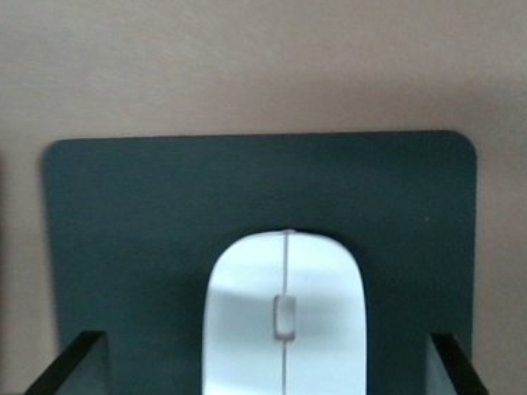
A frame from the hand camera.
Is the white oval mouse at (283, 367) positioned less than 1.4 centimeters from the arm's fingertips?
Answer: No.
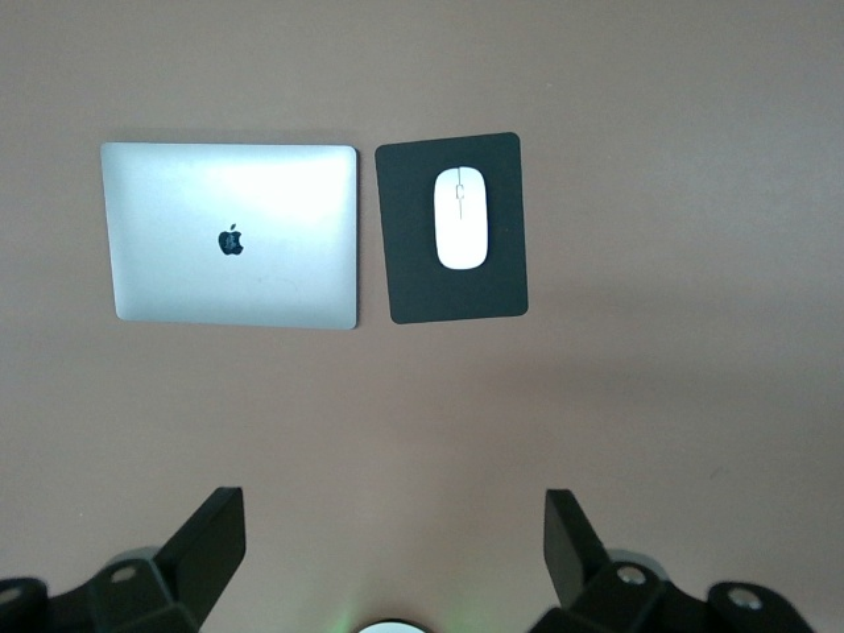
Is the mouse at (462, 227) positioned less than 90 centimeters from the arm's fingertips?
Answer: Yes.
